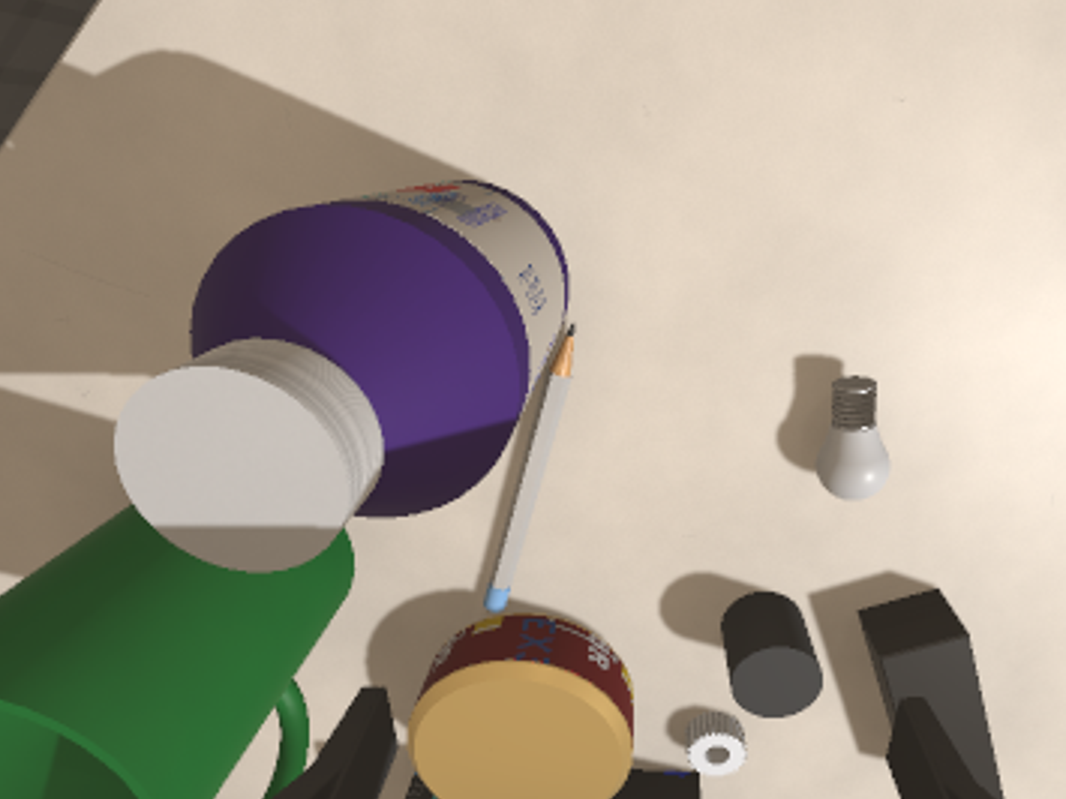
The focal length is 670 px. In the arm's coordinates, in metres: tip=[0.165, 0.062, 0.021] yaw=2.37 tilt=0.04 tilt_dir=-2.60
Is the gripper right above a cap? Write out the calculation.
Cap: at (770, 656)
Where the gripper would land: (641, 463)
Gap right in the picture ≈ 0.045 m
Gap up in the picture ≈ -0.058 m
Picture right, in the arm's axes = (cos(yaw), sin(yaw)) = (cos(2.37), sin(2.37)) = (-0.717, 0.697)
Picture up, in the arm's axes = (-sin(yaw), cos(yaw)) = (-0.697, -0.717)
Move = gap right × picture right + gap up × picture up = 0.045 × (-0.717, 0.697) + (-0.058) × (-0.697, -0.717) = (0.008, 0.073) m
New position = tip + move = (0.165, 0.062) + (0.008, 0.073) = (0.173, 0.135) m
Length of the move = √(0.008² + 0.073²) = 0.073 m
Lined up (within 0.02 m)? 0.073 ≥ 0.02, so no
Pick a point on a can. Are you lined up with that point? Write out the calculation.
Can: at (523, 722)
Where the gripper would land: (641, 463)
Gap right in the picture ≈ -0.042 m
Gap up in the picture ≈ -0.086 m
Picture right, in the arm's axes = (cos(yaw), sin(yaw)) = (cos(2.37), sin(2.37)) = (-0.717, 0.697)
Picture up, in the arm's axes = (-sin(yaw), cos(yaw)) = (-0.697, -0.717)
Move = gap right × picture right + gap up × picture up = -0.042 × (-0.717, 0.697) + (-0.086) × (-0.697, -0.717) = (0.090, 0.032) m
New position = tip + move = (0.165, 0.062) + (0.090, 0.032) = (0.255, 0.094) m
Length of the move = √(0.090² + 0.032²) = 0.096 m
Lined up (within 0.02 m)? 0.096 ≥ 0.02, so no
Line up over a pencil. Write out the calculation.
Pencil: at (529, 476)
Where the gripper would land: (641, 463)
Gap right in the picture ≈ -0.039 m
Gap up in the picture ≈ -0.002 m
Picture right, in the arm's axes = (cos(yaw), sin(yaw)) = (cos(2.37), sin(2.37)) = (-0.717, 0.697)
Picture up, in the arm's axes = (-sin(yaw), cos(yaw)) = (-0.697, -0.717)
Move = gap right × picture right + gap up × picture up = -0.039 × (-0.717, 0.697) + (-0.002) × (-0.697, -0.717) = (0.029, -0.026) m
New position = tip + move = (0.165, 0.062) + (0.029, -0.026) = (0.194, 0.036) m
Length of the move = √(0.029² + (-0.026)²) = 0.039 m
Lined up to begin with (within 0.02 m)? 0.039 ≥ 0.02, so no
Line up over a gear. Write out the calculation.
Gear: at (716, 731)
Where the gripper would land: (641, 463)
Gap right in the picture ≈ 0.032 m
Gap up in the picture ≈ -0.116 m
Picture right, in the arm's axes = (cos(yaw), sin(yaw)) = (cos(2.37), sin(2.37)) = (-0.717, 0.697)
Picture up, in the arm's axes = (-sin(yaw), cos(yaw)) = (-0.697, -0.717)
Move = gap right × picture right + gap up × picture up = 0.032 × (-0.717, 0.697) + (-0.116) × (-0.697, -0.717) = (0.058, 0.105) m
New position = tip + move = (0.165, 0.062) + (0.058, 0.105) = (0.223, 0.167) m
Length of the move = √(0.058² + 0.105²) = 0.120 m
Lined up to begin with (within 0.02 m)? 0.120 ≥ 0.02, so no
